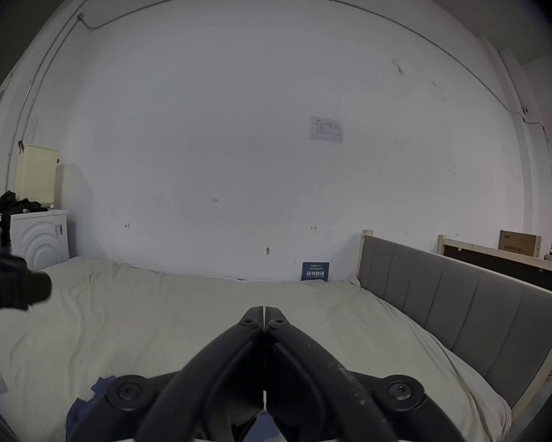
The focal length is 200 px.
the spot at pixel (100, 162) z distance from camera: 1.02m
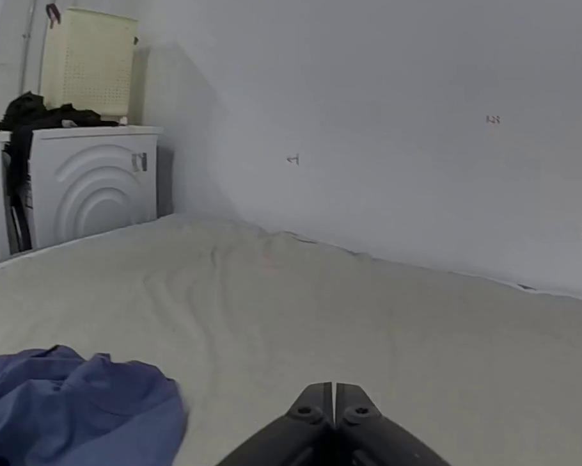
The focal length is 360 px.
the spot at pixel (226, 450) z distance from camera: 0.36m
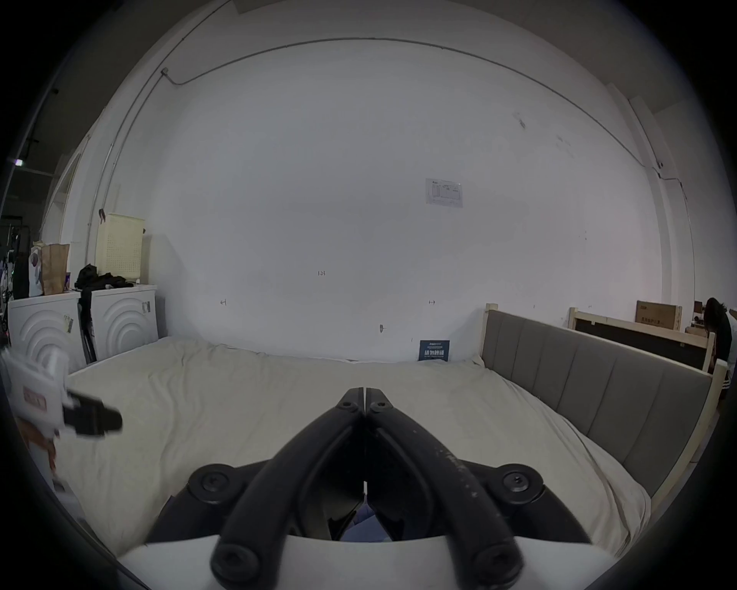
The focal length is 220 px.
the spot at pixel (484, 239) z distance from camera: 1.13m
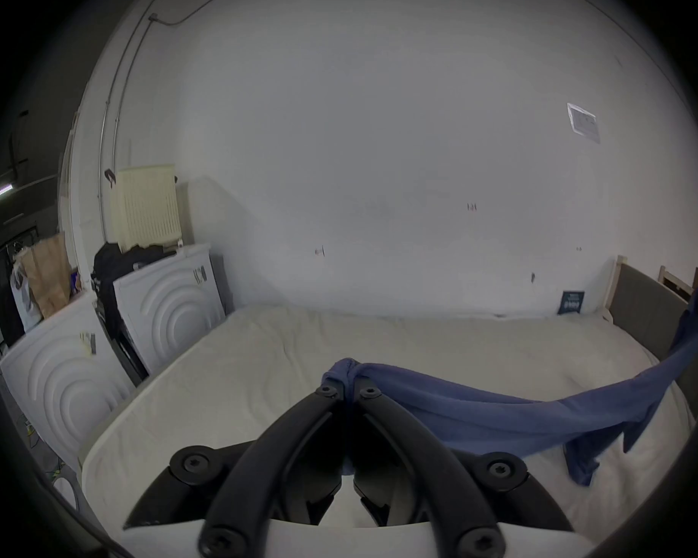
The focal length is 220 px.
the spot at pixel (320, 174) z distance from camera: 0.83m
